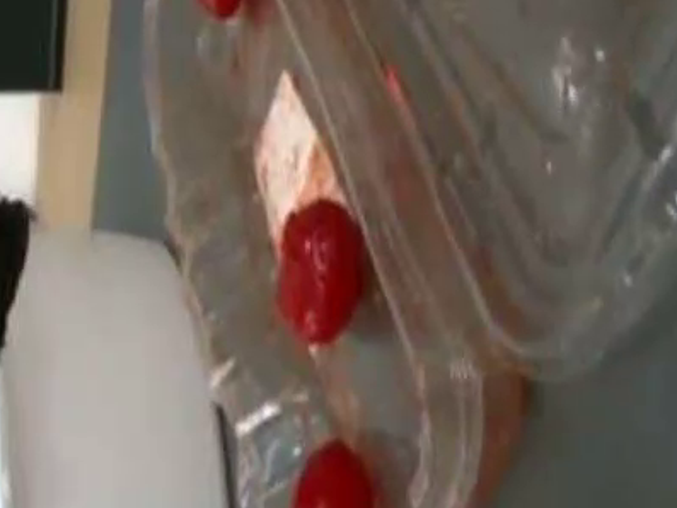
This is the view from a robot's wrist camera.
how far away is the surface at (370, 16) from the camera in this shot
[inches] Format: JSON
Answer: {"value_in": 8.6}
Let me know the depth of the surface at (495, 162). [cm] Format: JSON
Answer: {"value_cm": 18.2}
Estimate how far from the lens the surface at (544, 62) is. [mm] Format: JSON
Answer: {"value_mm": 167}
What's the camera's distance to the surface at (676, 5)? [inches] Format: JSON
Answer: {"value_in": 5.5}
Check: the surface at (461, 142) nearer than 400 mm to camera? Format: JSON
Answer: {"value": true}
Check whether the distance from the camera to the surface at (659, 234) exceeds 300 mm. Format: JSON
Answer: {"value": false}
